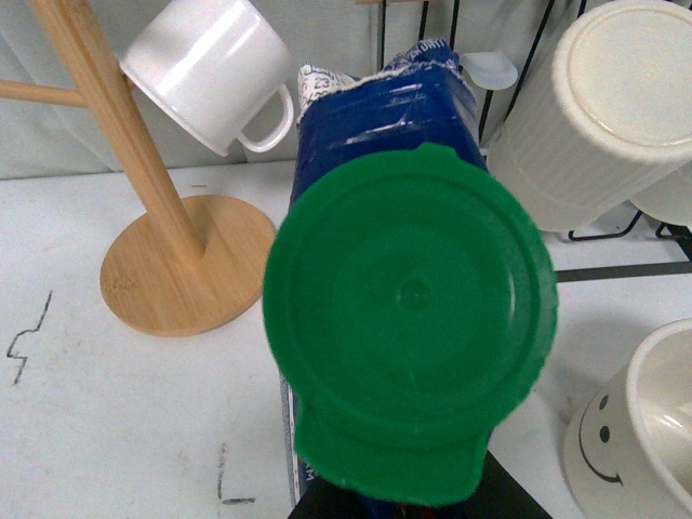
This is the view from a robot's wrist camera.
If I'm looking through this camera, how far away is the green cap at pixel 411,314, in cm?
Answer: 5.7 centimeters
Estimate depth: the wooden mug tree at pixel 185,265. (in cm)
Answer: 30.2 centimeters
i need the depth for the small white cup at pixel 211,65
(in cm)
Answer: 20.4 centimeters
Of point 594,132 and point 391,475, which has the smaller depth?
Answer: point 391,475
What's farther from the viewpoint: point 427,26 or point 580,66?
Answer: point 427,26
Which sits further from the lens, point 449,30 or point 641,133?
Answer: point 449,30
